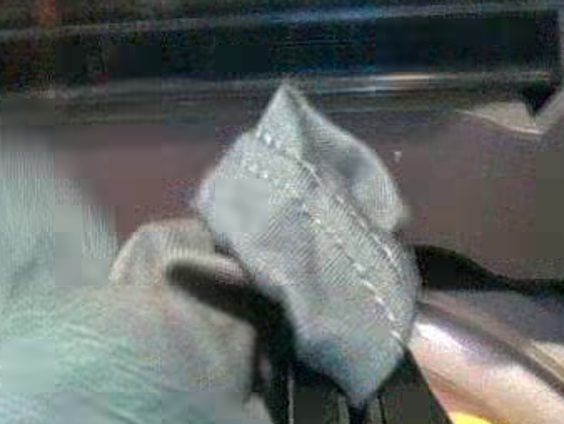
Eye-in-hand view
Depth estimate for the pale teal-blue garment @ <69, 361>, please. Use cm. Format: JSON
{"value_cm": 7.3}
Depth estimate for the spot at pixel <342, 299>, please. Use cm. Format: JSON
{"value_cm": 8.1}
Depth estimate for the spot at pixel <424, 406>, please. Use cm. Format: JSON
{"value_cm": 7.6}
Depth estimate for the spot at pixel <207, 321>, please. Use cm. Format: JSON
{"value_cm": 8.3}
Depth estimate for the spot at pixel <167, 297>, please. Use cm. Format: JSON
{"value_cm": 8.4}
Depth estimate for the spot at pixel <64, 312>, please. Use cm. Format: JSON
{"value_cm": 7.9}
